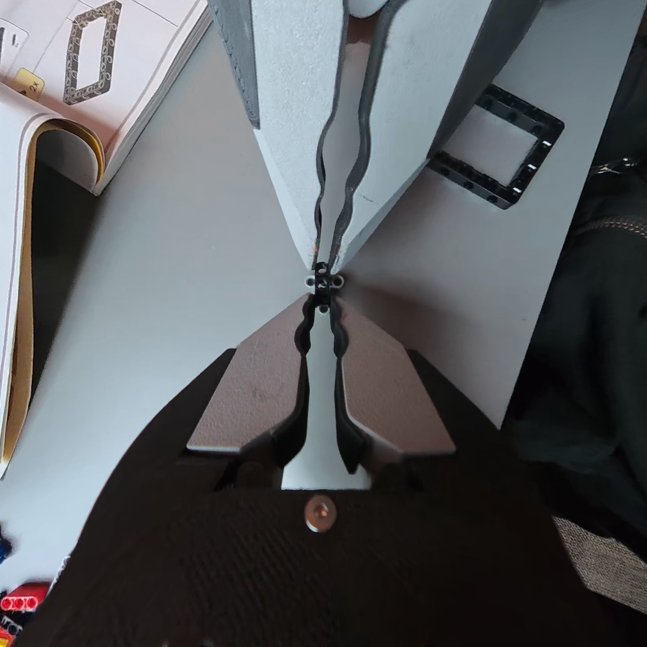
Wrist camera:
depth to the spot at pixel (347, 481): 16.4cm
the spot at pixel (12, 221) distance to camera: 14.2cm
distance camera to the spot at pixel (621, 498): 16.4cm
further back: the spot at pixel (419, 265) or the spot at pixel (483, 438): The spot at pixel (419, 265)
the spot at pixel (568, 263) depth estimate: 15.9cm
